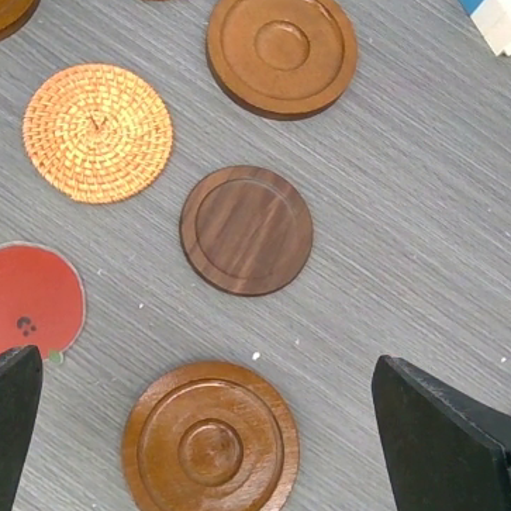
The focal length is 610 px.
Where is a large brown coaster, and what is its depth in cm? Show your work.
Position in the image: (211, 448)
Endpoints: (123, 453), (299, 453)
Apparent size = 299 - 123 = 176 px
Actual size ≈ 10.7 cm
Distance from the camera = focal length × actual size / apparent size = 610 × 10.7 / 176 = 37.1 cm
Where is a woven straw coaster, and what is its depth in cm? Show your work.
Position in the image: (96, 120)
Endpoints: (46, 81), (148, 184)
Apparent size = √((148 - 46)² + (184 - 81)²) = 145 px
Actual size ≈ 9.9 cm
Distance from the camera = focal length × actual size / apparent size = 610 × 9.9 / 145 = 41.6 cm
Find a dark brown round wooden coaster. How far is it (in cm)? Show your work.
Position in the image: (245, 216)
Endpoints: (180, 230), (311, 230)
Apparent size = 311 - 180 = 131 px
Actual size ≈ 8.8 cm
Distance from the camera = focal length × actual size / apparent size = 610 × 8.8 / 131 = 41.0 cm
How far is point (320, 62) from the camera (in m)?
0.433
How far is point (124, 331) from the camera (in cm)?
38.7
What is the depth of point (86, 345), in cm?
38.2
